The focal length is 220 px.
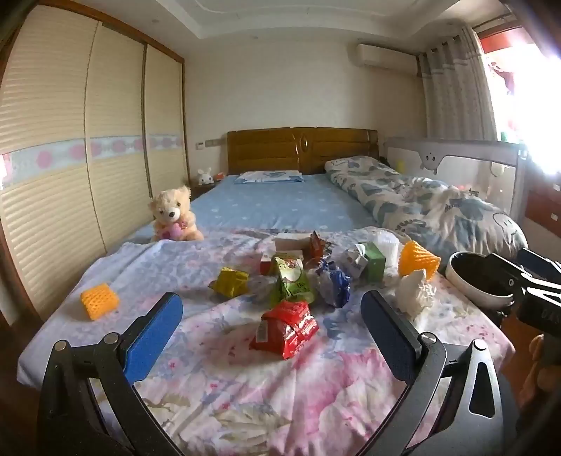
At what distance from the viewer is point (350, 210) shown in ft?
3.557

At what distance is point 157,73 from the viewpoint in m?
1.634

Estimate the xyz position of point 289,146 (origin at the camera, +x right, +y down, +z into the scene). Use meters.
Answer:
(0.222, -0.952, 2.314)

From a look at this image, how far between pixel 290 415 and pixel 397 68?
3046mm

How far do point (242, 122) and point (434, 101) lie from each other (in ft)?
7.747

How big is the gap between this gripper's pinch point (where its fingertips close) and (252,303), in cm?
22.4

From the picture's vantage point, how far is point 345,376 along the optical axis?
0.193m

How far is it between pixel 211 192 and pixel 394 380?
1753 millimetres

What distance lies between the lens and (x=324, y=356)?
226 millimetres

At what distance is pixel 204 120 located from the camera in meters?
2.365

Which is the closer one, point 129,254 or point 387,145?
point 129,254

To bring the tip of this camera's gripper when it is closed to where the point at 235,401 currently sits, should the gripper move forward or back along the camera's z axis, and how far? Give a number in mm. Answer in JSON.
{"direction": "forward", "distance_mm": 44}

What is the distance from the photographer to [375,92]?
2001mm

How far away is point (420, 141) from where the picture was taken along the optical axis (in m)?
1.341

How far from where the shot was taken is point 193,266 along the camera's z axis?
1.551ft

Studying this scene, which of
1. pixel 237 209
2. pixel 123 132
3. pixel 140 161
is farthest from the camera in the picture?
pixel 140 161

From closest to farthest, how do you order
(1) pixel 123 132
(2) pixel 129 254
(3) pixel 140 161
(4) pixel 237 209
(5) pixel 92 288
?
(5) pixel 92 288 → (2) pixel 129 254 → (4) pixel 237 209 → (1) pixel 123 132 → (3) pixel 140 161

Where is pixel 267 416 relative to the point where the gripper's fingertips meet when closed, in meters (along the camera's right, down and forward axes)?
(-0.003, 0.151, 0.026)

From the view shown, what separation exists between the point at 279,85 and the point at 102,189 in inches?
84.75

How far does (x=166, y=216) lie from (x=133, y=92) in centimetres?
173.3

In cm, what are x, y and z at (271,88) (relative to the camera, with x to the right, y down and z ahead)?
(2.1, -167.1, 216.2)

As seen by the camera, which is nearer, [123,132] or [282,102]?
[123,132]

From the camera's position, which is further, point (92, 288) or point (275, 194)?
point (275, 194)

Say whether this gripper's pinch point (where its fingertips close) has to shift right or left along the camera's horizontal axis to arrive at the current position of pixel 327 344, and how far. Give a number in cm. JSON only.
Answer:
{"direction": "right", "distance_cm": 7.4}

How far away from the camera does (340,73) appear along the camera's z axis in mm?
1986

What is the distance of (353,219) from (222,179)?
173.2 centimetres

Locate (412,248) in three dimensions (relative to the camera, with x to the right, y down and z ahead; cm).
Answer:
(25.7, 3.2, 32.8)
